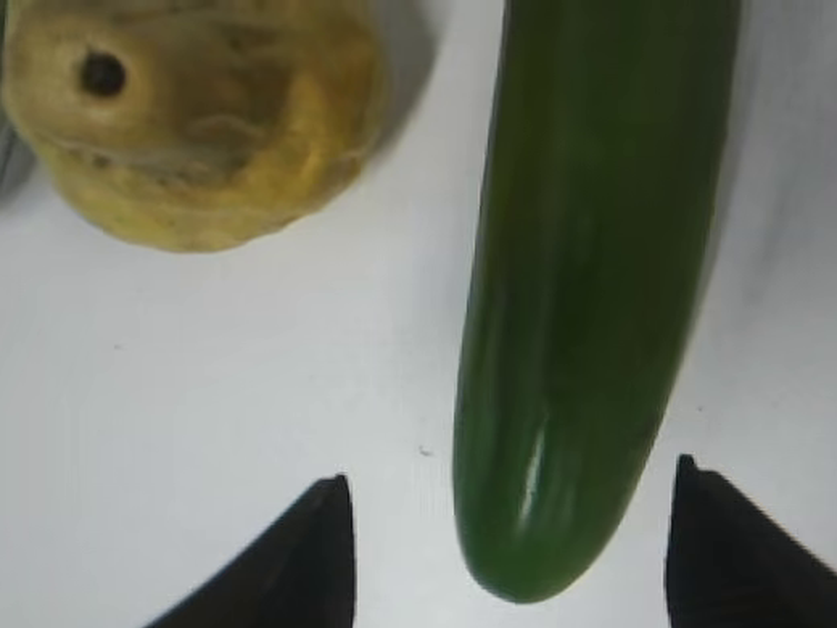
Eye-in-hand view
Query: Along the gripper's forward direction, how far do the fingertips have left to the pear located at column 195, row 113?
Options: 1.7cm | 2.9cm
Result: 2.9cm
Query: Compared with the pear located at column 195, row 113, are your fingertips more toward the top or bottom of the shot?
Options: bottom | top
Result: bottom
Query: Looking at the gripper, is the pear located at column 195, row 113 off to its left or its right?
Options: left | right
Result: left
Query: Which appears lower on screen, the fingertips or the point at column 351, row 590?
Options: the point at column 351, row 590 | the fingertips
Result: the point at column 351, row 590
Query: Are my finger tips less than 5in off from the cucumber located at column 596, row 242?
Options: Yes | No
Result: Yes
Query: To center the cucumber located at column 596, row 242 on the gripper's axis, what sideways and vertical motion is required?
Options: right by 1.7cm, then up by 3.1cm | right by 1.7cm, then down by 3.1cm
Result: right by 1.7cm, then up by 3.1cm
